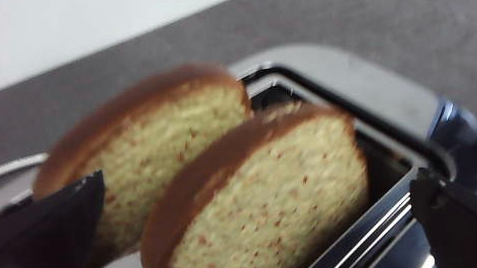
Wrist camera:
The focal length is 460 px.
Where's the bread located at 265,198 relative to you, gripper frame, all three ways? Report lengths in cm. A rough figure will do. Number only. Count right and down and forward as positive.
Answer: [0, 2, 3]
